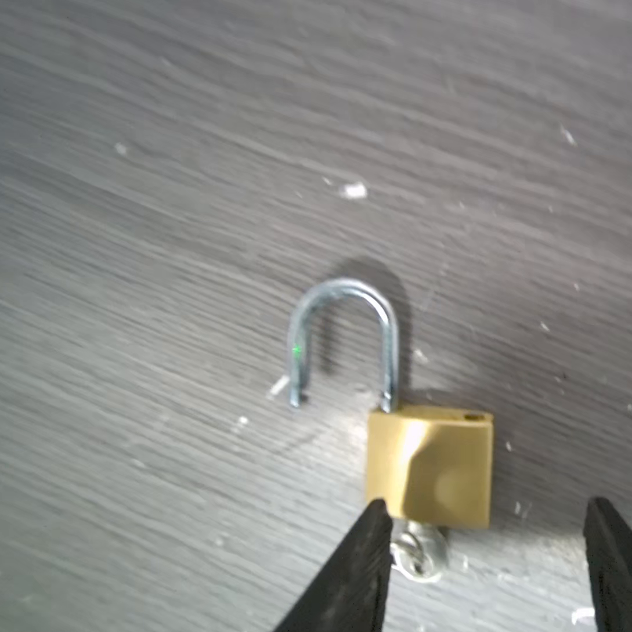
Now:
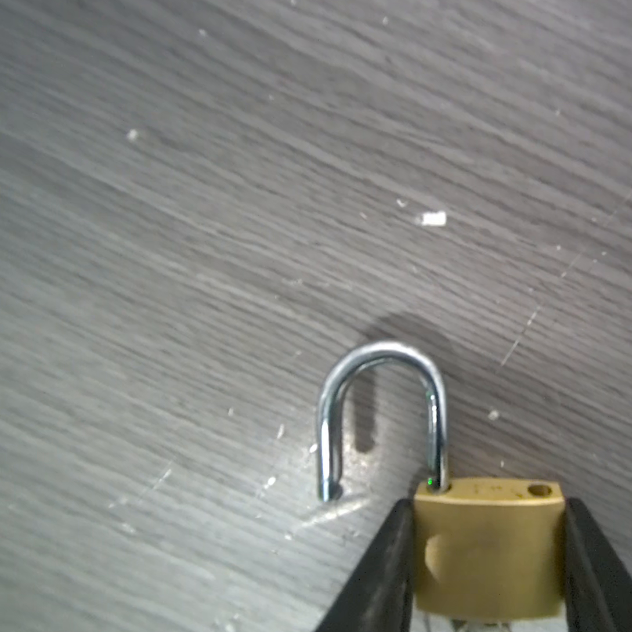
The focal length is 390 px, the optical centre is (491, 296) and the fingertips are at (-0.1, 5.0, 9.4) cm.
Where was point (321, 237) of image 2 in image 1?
[267, 215]
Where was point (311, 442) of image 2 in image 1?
[272, 386]
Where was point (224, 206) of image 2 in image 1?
[191, 198]
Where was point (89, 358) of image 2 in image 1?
[102, 328]
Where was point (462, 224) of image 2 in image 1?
[379, 194]
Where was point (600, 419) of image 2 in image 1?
[511, 353]
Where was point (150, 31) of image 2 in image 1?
[127, 65]
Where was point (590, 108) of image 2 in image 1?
[479, 82]
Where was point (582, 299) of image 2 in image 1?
[486, 248]
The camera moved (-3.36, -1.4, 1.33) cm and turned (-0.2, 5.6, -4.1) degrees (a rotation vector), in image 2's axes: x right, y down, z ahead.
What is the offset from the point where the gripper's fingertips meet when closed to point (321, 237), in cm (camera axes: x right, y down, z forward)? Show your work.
Same point in image 1: (267, 215)
Lens distortion: small
Without the rotation = (267, 215) rotated by (0.2, -5.6, 4.1) degrees = (220, 190)
Disparity in x = 220 - 321 = -101 px
Pixels from centre = 220 - 491 = -271 px
Depth = (focal length * move right - pixels from centre * move ahead) / disparity = (390 * (-3.36) - (-271) * 1.33) / (-101) = (-1310.4 - (-360.43)) / (-101) = -949.97 / (-101) = 9.4 cm
Right of the camera = (x - centre x) * depth / focal length = (321 - 491) * 9.4 / 390 = -4.1 cm
Down from the camera = (y - centre y) * depth / focal length = (237 - 296) * 9.4 / 390 = -1.4 cm
From the fingertips = (right, down, depth) - fingertips = (-4.1, -1.4, 9.4) - (-0.1, 5.0, 9.4) = (-4.0, -6.4, 0.0) cm
Between the fingers? no
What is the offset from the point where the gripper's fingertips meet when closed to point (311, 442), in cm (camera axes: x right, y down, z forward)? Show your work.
Same point in image 1: (272, 386)
Lens distortion: small
Without the rotation = (272, 386) rotated by (0.2, -5.6, 4.1) degrees = (213, 372)
Disparity in x = 213 - 311 = -98 px
Pixels from centre = 213 - 491 = -278 px
Depth = (focal length * move right - pixels from centre * move ahead) / disparity = (390 * (-3.36) - (-278) * 1.33) / (-98) = (-1310.4 - (-369.74)) / (-98) = -940.66 / (-98) = 9.6 cm
Right of the camera ~ -4.4 cm
Down from the camera ~ 3.4 cm
From the fingertips = (right, down, depth) - fingertips = (-4.4, 3.4, 9.6) - (-0.1, 5.0, 9.4) = (-4.3, -1.6, 0.2) cm
Between the fingers? maybe
